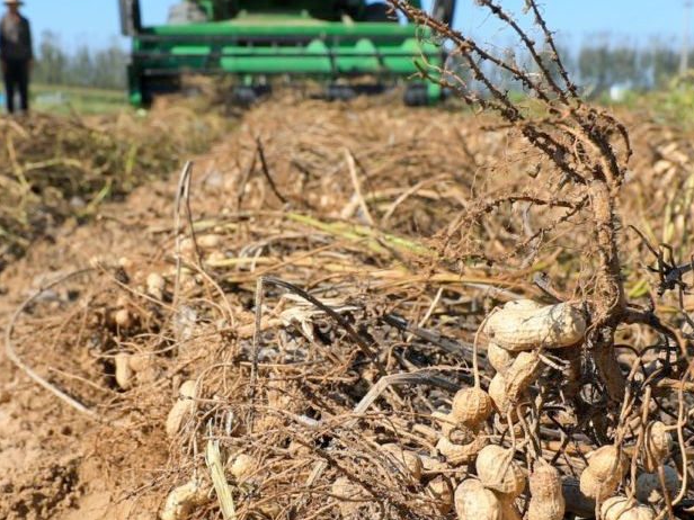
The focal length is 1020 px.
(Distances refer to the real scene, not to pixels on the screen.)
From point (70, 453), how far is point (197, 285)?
0.59m

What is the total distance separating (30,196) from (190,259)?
3498 mm

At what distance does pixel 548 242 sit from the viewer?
1.58 meters

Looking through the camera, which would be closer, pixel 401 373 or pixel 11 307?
pixel 401 373

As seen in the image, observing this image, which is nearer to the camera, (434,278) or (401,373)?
(401,373)

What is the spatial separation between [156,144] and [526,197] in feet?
23.8

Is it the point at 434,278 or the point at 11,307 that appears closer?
the point at 434,278

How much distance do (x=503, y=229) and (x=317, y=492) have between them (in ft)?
5.57

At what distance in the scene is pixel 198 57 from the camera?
1051 cm

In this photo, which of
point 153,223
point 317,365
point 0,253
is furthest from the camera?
point 0,253

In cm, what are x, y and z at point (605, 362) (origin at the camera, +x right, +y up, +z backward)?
(36, -15, -149)

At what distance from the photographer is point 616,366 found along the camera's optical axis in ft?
4.97

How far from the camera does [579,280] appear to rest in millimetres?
1533

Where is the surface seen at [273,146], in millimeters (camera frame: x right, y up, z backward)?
(-358, 545, -4919)

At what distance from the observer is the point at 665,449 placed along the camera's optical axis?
5.03 feet

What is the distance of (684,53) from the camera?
20171 millimetres

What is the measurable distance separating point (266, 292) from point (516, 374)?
1.34 m

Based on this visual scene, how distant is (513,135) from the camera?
1.58m

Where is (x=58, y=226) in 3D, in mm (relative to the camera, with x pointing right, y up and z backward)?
(-1737, 202, -5993)

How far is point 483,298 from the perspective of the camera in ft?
9.24

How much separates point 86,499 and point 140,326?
1.78 ft

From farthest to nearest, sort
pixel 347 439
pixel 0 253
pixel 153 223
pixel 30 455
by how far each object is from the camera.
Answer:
pixel 0 253 → pixel 153 223 → pixel 30 455 → pixel 347 439

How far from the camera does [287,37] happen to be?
10.8 meters
